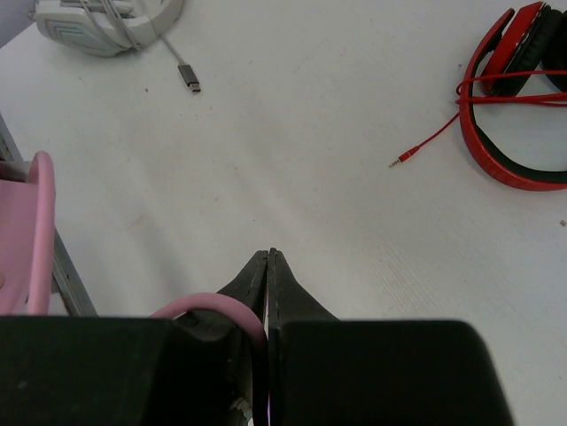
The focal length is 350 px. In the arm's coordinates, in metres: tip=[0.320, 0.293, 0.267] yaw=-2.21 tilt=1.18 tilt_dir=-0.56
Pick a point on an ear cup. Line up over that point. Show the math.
Ear cup: at (554, 59)
Going straight down, the gripper lands at: (318, 295)
Error right in the image ≈ 0.229 m
Error up in the image ≈ 0.206 m
Image right, in the arm's axes = (cos(yaw), sin(yaw)) = (cos(-2.21), sin(-2.21)) = (-0.597, -0.803)
Image up, in the arm's axes = (-sin(yaw), cos(yaw)) = (0.803, -0.597)
Move = error right × image right + error up × image up = 0.229 × (-0.597, -0.803) + 0.206 × (0.803, -0.597) = (0.029, -0.307) m
New position = tip + move = (0.320, 0.293) + (0.029, -0.307) = (0.349, -0.014) m
Distance to move = √(0.029² + (-0.307)²) = 0.308 m
Lined up before the move (within 0.02 m)? 0.308 ≥ 0.02, so no
